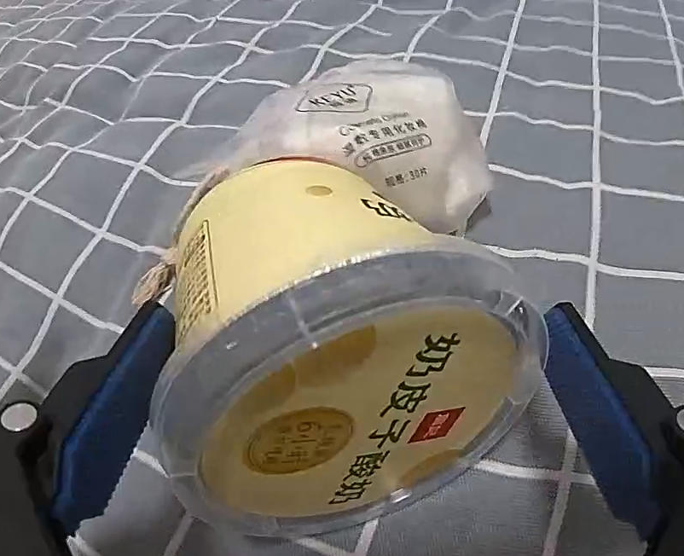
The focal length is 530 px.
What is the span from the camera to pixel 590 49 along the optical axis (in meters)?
0.25

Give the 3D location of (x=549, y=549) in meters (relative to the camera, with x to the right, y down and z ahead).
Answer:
(0.054, 0.076, 0.121)

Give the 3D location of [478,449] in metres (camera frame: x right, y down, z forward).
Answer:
(0.034, 0.046, 0.128)

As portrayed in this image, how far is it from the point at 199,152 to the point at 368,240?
0.17 m

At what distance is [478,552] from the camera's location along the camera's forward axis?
0.12m

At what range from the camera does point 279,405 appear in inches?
3.46

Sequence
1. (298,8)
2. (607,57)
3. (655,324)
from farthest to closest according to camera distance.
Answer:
(298,8), (607,57), (655,324)

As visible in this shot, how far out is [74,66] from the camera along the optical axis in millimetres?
302

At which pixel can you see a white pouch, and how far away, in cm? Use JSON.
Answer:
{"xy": [393, 147], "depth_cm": 15.9}

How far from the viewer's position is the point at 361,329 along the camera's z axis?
82 millimetres

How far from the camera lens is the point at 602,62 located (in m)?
0.24

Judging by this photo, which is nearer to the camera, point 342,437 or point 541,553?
point 342,437

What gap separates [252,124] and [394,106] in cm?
4.8

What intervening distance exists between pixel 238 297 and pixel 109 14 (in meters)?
0.39

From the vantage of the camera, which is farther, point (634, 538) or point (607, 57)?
point (607, 57)

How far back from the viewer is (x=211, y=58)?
0.931 ft

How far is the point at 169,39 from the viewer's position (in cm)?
30.7

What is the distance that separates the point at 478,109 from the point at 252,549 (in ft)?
0.65
